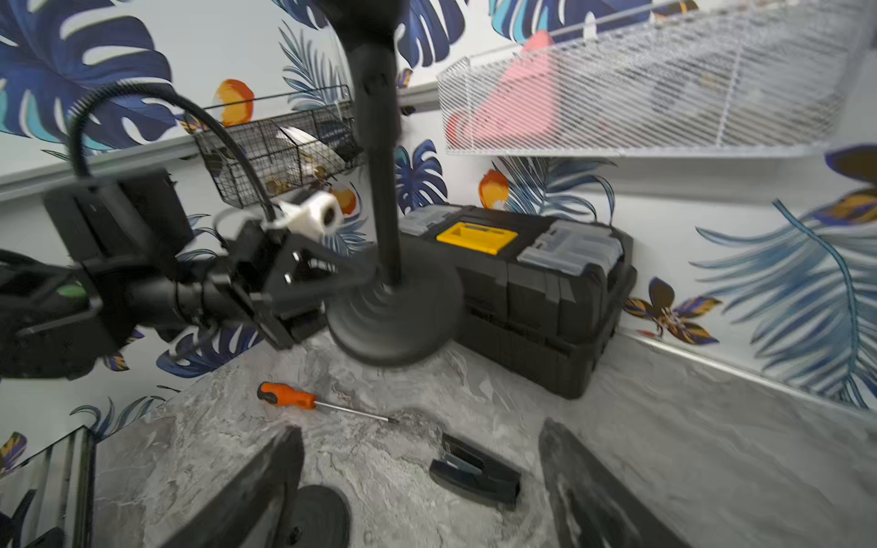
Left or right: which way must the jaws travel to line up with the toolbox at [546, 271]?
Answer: right
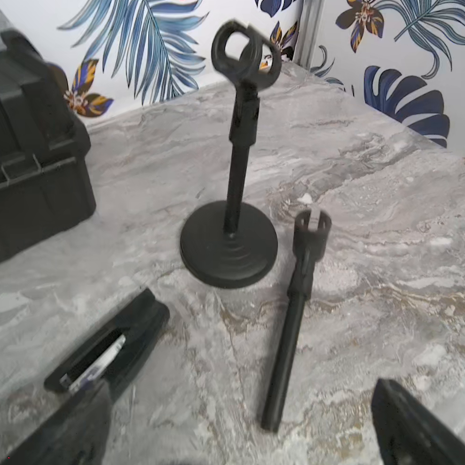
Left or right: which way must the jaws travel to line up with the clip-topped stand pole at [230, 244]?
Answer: left
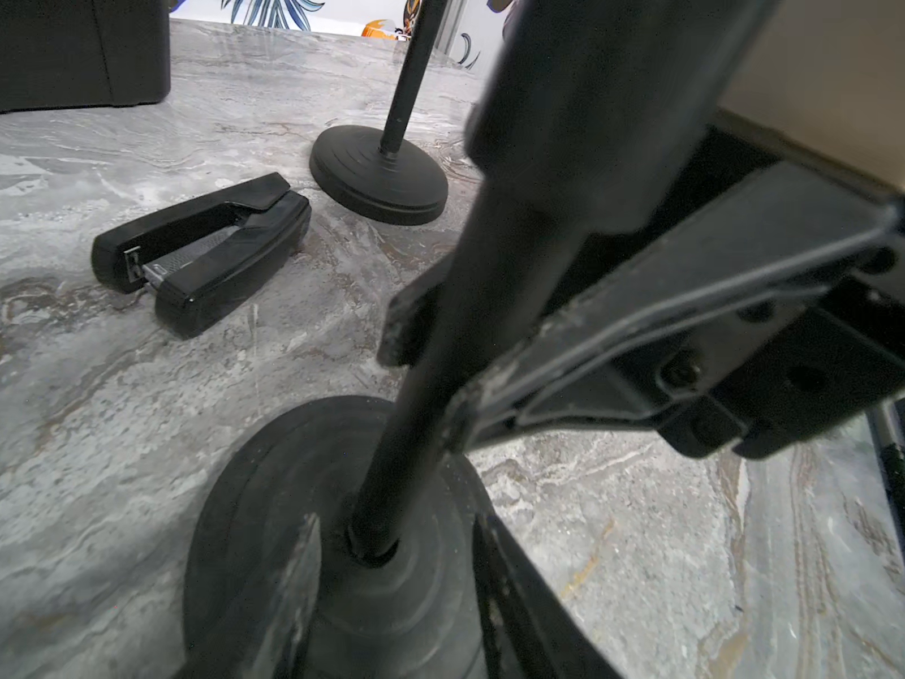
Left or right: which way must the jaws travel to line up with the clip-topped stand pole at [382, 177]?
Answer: left
